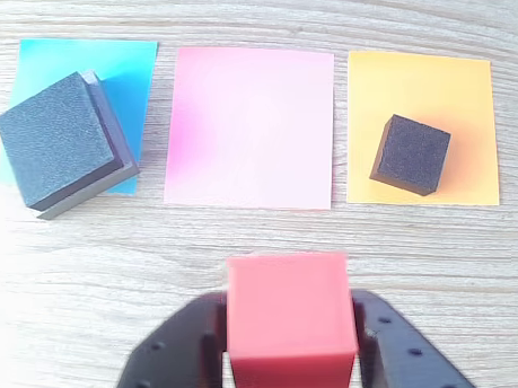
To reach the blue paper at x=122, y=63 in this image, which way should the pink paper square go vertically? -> up
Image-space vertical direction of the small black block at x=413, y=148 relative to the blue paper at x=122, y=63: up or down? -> down
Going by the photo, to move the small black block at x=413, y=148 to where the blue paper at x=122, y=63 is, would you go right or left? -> left
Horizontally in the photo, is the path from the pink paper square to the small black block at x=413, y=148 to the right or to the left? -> right
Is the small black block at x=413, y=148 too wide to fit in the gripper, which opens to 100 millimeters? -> nope
